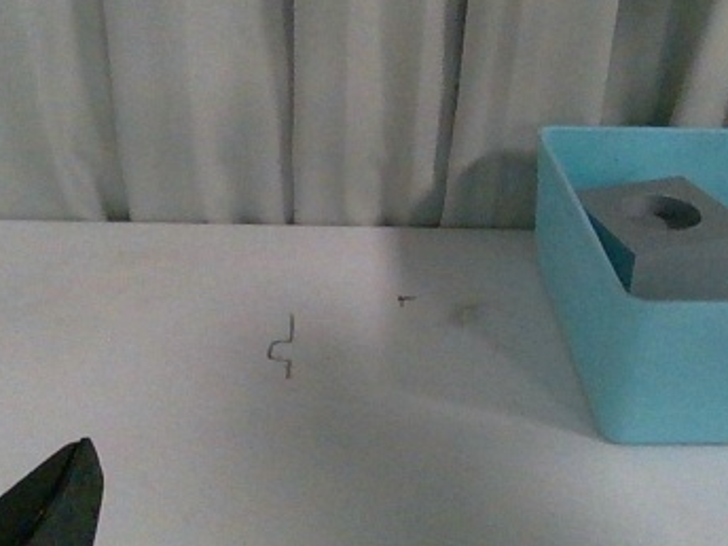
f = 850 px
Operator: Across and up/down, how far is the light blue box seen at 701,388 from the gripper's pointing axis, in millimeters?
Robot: Right 181 mm; down 212 mm.
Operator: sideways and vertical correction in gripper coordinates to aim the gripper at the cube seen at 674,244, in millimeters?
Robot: Right 183 mm; down 165 mm.
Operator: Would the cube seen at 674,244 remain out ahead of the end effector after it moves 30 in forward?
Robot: No.
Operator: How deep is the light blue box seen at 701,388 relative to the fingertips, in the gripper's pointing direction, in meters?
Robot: 0.286 m.
